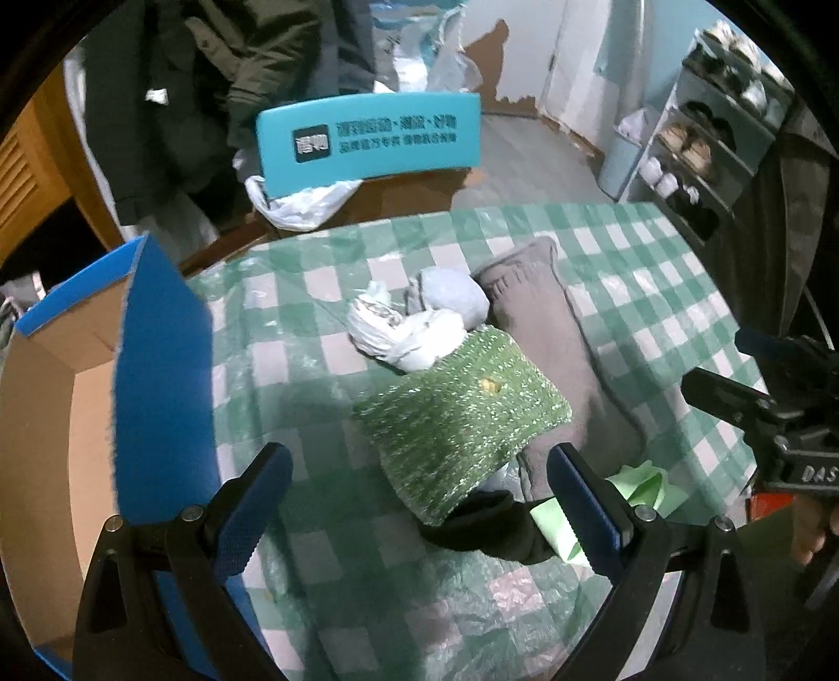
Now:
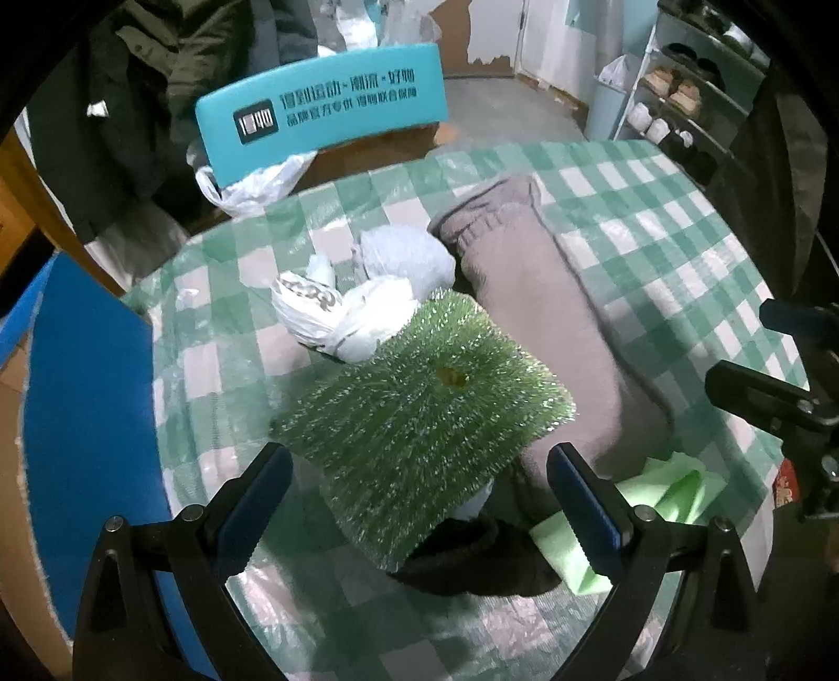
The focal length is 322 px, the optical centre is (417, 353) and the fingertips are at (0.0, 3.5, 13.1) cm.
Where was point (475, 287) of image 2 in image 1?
[503, 324]
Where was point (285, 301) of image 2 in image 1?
[362, 317]
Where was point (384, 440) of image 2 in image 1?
[443, 425]
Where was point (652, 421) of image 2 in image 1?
[628, 438]
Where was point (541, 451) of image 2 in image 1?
[543, 449]
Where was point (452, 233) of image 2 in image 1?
[489, 281]
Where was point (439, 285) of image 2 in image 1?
[479, 320]
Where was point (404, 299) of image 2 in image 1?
[457, 328]
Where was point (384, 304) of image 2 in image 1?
[441, 329]
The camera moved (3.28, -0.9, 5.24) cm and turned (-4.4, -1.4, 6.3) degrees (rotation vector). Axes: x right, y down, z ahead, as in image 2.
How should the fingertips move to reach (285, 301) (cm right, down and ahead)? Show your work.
Same point in image 1: (362, 317)
Lens distortion: too large to triangulate
Depth ≈ 15.4 cm
Right of the camera ≈ -6.8 cm
Down from the camera ≈ -2.7 cm
From the fingertips = (right, down, depth) - fingertips = (-6.8, -2.7, 15.4) - (0.0, 3.5, 13.1) = (-6.8, -6.2, 2.3) cm
Between the fingers? no
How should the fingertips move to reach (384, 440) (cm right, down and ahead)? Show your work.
Same point in image 1: (443, 425)
Lens distortion: small
Corrected for the turn = (443, 425) rotated by (4.4, 1.4, -6.3) degrees = (457, 396)
Shift in x = 457 - 384 = 73 px
Pixels from centre = 457 - 417 = 40 px
Depth = (focal length × move right - pixels from centre × move ahead) / shift = (322 × 3.28 - 40 × 5.24) / 73 = (1056.16 - 209.6) / 73 = 846.56 / 73 = 11.6 cm
Right of the camera = (x - centre x) × depth / focal length = (384 - 417) × 11.6 / 322 = -1.2 cm
Down from the camera = (y - centre y) × depth / focal length = (440 - 353) × 11.6 / 322 = 3.1 cm
From the fingertips = (right, down, depth) - fingertips = (-1.2, 3.1, 11.6) - (0.0, 3.5, 13.1) = (-1.2, -0.4, -1.5) cm
Between the fingers? yes
